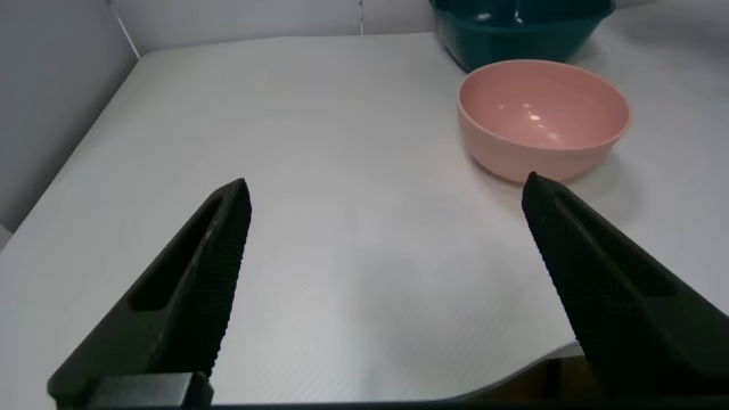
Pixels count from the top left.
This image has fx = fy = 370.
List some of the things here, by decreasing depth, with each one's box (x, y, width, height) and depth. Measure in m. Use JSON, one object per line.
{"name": "teal plastic container", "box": [429, 0, 186, 72], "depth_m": 0.439}
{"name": "pink bowl", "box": [459, 60, 172, 122], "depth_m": 0.410}

